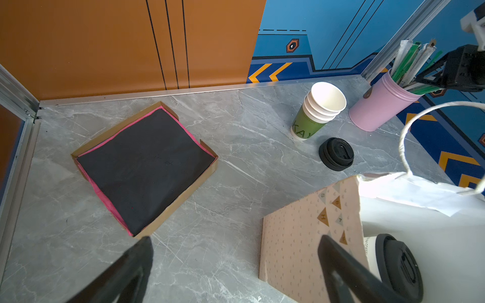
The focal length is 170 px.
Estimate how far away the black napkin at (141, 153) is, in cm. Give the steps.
Actual size ≈ 19.1 cm
Opposite edges: (124, 129), (175, 198)
Size in the image = √((175 − 124)² + (198 − 129)²) = 86 px
Depth = focal length × actual size / size in the image = 170 × 19.1 / 86 = 37.8 cm
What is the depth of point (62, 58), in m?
0.39
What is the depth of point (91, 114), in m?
0.43
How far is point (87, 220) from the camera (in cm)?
32.7
